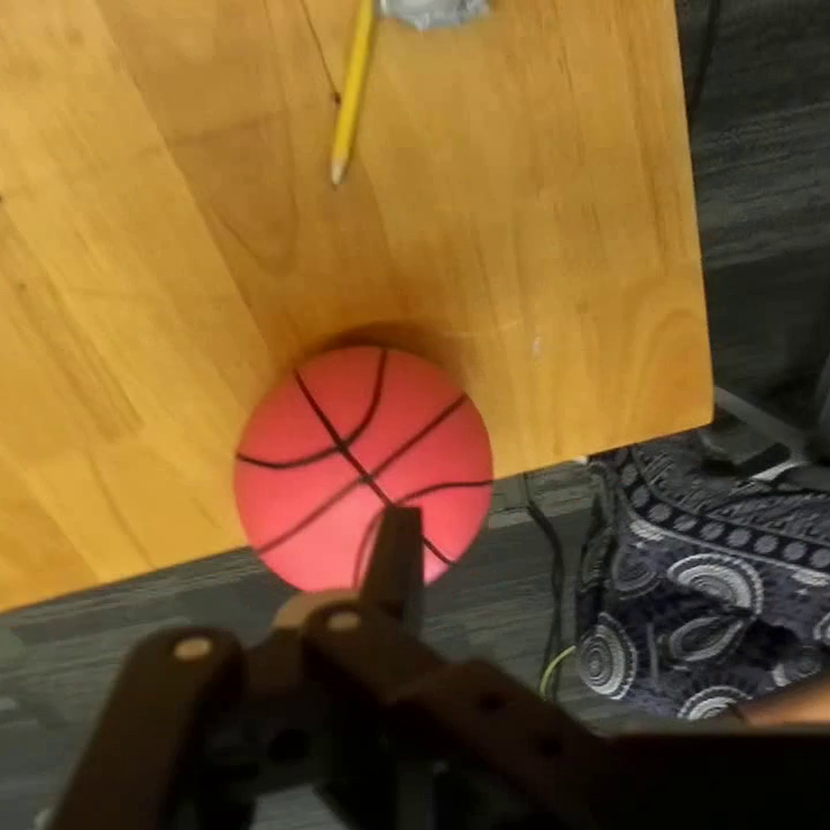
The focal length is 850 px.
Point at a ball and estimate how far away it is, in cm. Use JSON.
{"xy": [363, 442], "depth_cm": 34.9}
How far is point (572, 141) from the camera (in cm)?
37.8
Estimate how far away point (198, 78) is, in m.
0.346
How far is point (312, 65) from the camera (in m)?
0.347
